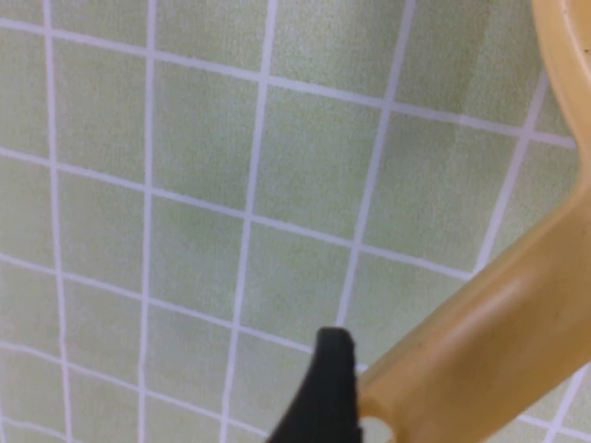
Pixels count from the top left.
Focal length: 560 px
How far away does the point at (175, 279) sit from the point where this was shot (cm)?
24.3
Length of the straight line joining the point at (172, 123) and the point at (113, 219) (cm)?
5.4
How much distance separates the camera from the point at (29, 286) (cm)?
27.2
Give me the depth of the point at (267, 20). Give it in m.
0.189
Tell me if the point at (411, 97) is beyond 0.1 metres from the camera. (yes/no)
Yes.
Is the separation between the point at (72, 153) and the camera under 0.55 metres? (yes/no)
Yes.
